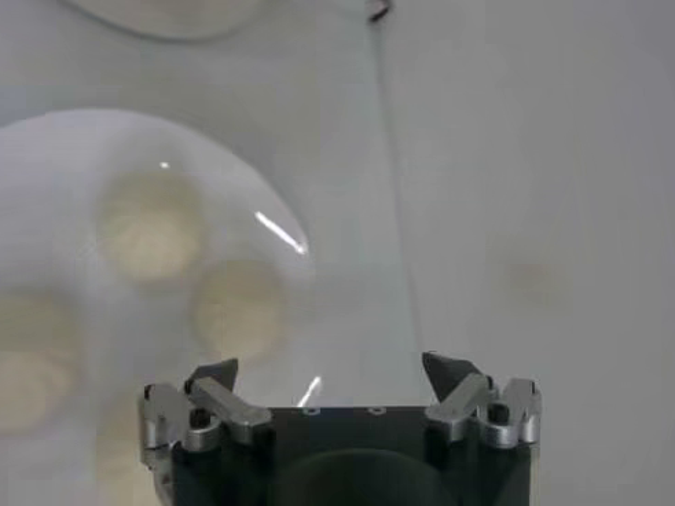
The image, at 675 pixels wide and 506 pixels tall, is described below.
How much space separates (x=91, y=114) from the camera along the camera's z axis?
1.033 ft

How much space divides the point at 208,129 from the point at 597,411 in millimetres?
421

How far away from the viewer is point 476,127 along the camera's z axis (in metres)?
0.485

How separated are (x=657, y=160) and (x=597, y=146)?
47mm

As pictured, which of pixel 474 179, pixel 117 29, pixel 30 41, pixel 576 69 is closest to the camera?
pixel 30 41

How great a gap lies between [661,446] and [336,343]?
27.5 centimetres

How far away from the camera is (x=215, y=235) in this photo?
376 mm

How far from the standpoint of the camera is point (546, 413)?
1.426 feet

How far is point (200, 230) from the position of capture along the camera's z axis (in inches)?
14.40

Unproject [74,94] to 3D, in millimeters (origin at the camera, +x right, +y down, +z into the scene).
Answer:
(-200, -121, 333)

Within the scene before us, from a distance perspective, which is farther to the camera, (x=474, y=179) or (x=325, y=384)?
(x=474, y=179)

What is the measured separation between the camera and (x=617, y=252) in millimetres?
388

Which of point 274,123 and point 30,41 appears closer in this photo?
point 30,41

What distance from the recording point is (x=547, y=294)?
0.430m

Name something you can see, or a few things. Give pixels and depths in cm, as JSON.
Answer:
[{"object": "baozi", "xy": [238, 305], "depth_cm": 37.8}]

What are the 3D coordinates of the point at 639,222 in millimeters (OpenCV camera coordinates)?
(243, -25, 376)

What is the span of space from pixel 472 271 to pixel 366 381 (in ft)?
0.531

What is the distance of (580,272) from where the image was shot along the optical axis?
409mm
